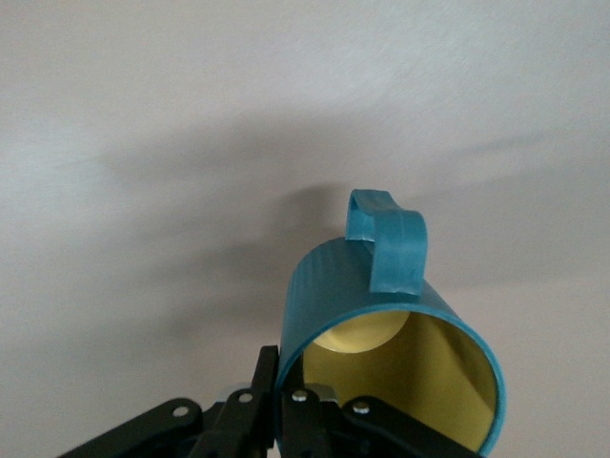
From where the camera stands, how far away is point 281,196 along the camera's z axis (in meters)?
0.270

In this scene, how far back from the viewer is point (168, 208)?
0.278 m

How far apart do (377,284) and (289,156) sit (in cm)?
16.0

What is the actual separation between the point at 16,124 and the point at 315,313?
0.895 feet

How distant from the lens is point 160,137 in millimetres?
261

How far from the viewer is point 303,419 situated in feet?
0.335

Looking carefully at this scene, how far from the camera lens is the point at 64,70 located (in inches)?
9.82

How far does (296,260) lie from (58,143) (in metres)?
0.195

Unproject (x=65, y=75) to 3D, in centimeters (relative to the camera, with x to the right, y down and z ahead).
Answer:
(-16.6, -10.6, 25.1)

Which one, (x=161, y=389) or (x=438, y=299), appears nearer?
(x=438, y=299)

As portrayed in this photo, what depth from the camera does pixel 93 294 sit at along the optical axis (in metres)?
0.306

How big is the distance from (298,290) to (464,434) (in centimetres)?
8.4

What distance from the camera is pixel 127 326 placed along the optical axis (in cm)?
31.4

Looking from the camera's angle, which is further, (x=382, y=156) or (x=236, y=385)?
(x=236, y=385)

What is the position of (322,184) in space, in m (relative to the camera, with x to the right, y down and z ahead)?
(0.011, -0.033, 0.266)

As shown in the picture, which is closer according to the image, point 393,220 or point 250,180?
point 393,220

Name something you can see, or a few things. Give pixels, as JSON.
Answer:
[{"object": "cup", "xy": [380, 315]}]

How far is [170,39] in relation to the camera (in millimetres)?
240
